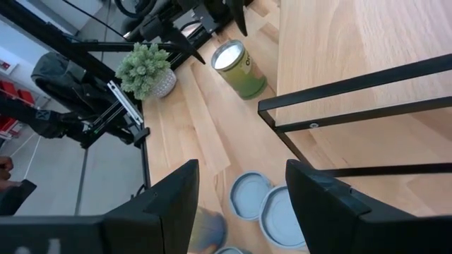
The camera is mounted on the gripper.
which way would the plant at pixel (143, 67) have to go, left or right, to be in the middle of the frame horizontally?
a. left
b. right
b. right

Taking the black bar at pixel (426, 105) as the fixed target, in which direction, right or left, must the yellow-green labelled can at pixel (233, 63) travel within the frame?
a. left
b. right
b. right

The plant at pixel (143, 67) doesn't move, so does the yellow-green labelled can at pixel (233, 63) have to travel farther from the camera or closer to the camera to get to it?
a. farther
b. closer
a. farther

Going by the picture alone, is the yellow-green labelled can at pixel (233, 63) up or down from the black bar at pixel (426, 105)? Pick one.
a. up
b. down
a. up

